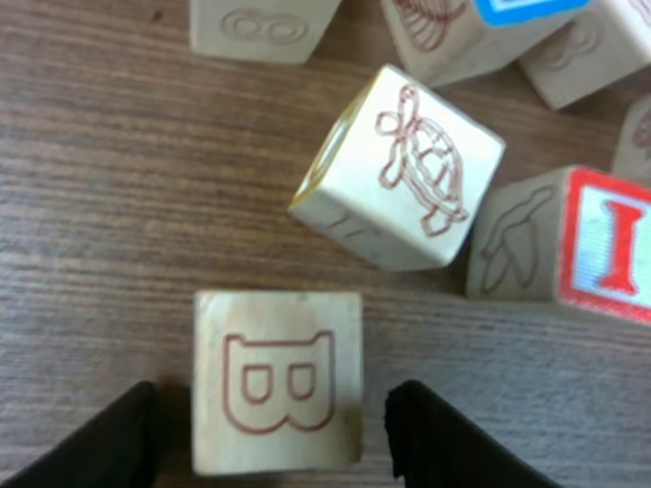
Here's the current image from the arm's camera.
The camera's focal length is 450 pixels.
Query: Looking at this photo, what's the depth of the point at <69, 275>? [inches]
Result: 3.8 inches
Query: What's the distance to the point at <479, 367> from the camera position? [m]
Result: 0.123 meters
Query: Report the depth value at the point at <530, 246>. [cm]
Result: 10.4 centimeters
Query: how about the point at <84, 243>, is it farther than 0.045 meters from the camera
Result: yes
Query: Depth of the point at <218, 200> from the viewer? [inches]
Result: 4.2 inches
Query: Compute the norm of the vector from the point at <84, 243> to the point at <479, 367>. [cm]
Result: 10.4 centimeters
